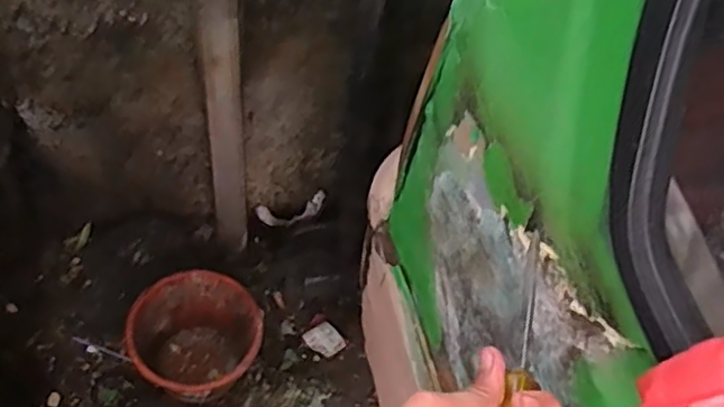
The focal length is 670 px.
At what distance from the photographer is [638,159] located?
381 millimetres

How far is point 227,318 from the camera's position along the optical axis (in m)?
1.54

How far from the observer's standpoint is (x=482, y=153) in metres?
0.53

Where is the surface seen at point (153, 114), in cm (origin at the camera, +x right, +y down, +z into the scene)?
(-44.7, -18.9, 139.1)

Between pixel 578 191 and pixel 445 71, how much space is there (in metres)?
0.20

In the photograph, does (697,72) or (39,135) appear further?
(39,135)

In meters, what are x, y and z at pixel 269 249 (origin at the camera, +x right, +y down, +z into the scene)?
(-0.235, 0.114, 1.666)

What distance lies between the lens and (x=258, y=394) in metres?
1.52

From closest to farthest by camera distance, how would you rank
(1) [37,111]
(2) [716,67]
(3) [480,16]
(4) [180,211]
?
(3) [480,16] < (2) [716,67] < (1) [37,111] < (4) [180,211]

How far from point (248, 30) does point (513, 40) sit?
922 mm

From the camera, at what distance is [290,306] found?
162.6cm

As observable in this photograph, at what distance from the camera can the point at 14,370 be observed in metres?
1.45

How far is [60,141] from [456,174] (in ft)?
3.60

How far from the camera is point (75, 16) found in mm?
1168

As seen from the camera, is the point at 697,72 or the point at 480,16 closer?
the point at 480,16

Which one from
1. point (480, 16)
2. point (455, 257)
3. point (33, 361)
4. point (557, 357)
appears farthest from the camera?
point (33, 361)

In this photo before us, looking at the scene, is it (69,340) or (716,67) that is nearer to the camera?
(716,67)

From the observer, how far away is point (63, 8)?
114.8cm

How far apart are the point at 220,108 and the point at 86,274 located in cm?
56.1

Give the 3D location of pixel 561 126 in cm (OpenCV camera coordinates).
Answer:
(12.5, -4.9, 43.7)

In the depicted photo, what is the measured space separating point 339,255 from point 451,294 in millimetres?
1025

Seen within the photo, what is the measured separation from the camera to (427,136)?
0.65 m

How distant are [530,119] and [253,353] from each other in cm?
106.1
